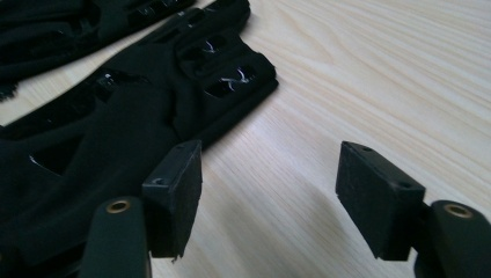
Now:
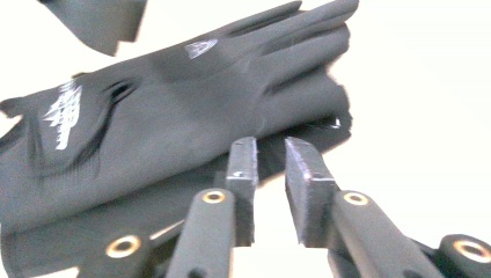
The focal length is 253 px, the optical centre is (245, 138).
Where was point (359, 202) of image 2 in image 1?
on the gripper
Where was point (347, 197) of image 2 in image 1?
on the gripper
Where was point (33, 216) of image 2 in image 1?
out of view
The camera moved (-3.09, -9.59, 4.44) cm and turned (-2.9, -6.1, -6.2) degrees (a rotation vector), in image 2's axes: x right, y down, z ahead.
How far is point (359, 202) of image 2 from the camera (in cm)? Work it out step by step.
In image 1: it moves with the camera, so can't triangulate
Depth by eye ≈ 6.5 cm
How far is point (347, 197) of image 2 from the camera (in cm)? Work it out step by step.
In image 1: it moves with the camera, so can't triangulate
Depth by eye ≈ 6.7 cm
